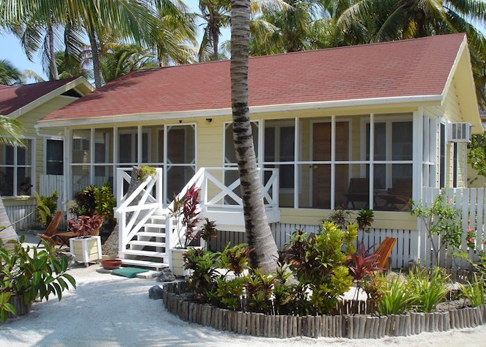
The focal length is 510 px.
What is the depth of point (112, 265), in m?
10.172
